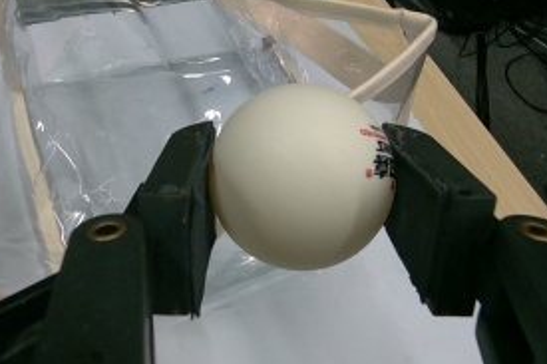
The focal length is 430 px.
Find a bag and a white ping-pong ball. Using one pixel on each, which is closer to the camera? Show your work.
Bag: pixel (130, 32), depth ≈ 40.3 cm
White ping-pong ball: pixel (301, 182), depth ≈ 8.3 cm
Compare the depths: 8.3 < 40.3
Closer to the camera: white ping-pong ball
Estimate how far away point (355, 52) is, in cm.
25.0
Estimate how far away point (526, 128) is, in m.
1.377
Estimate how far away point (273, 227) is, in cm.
8.4
